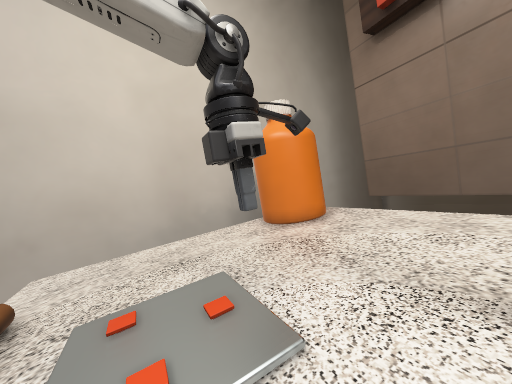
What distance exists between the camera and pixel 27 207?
0.589 m

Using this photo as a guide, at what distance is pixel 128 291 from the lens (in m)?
0.325

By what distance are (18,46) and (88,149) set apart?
30.9cm

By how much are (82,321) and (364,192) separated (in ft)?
4.473

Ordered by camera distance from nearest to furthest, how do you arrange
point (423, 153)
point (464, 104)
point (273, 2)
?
point (464, 104), point (423, 153), point (273, 2)

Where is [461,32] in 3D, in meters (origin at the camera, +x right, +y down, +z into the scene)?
(0.569, -0.442, 0.596)

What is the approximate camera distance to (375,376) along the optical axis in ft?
0.447

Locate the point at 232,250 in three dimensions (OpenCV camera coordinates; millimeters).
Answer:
(-48, 118, 435)

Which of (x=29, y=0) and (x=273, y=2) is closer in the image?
(x=29, y=0)

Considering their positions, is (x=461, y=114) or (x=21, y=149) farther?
(x=461, y=114)

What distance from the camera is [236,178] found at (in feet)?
0.906

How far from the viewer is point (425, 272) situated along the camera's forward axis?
242mm

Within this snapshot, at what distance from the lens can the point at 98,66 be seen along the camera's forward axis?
0.675 meters

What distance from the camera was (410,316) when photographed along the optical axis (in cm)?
18.1

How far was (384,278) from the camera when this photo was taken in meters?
0.244

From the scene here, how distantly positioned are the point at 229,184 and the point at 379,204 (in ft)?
3.377

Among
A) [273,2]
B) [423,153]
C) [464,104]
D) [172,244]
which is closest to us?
[172,244]

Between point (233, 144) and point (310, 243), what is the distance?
251 mm

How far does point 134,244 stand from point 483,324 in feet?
2.612

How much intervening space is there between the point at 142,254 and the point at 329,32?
1.405 m

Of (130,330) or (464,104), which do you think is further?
(464,104)

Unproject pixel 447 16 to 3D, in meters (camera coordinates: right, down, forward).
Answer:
(0.547, -0.501, 0.614)

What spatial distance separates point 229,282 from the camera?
0.921 ft
